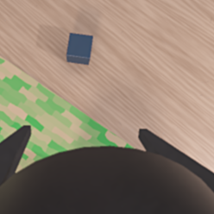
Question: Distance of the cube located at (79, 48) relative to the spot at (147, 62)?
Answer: 4.0 inches

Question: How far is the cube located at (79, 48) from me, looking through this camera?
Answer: 10.6 inches

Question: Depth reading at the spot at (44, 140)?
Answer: 11.0 inches

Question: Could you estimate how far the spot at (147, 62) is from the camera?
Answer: 12.4 inches

